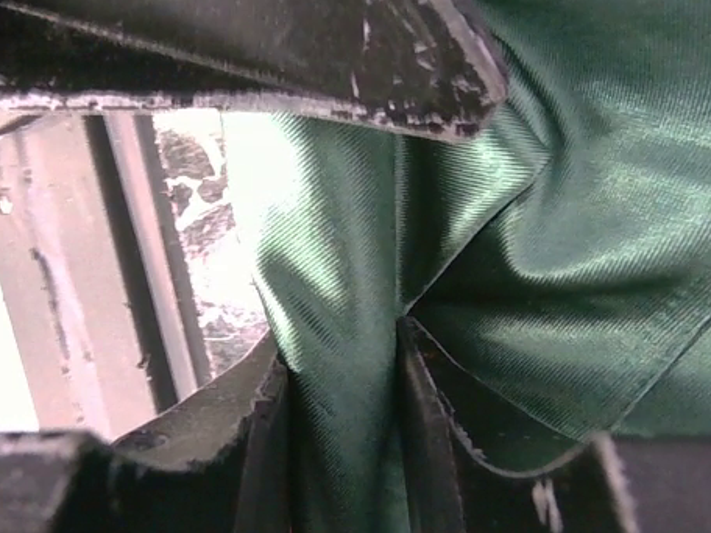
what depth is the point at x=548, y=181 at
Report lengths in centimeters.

11 cm, roughly.

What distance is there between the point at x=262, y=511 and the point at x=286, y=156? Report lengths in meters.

The distance is about 0.06 m.

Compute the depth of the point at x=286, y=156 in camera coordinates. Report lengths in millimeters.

I'd estimate 108 mm.

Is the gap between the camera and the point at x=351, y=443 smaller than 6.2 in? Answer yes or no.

yes

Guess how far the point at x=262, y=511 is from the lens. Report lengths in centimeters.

About 8 cm.

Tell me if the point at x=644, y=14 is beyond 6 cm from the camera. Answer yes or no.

yes

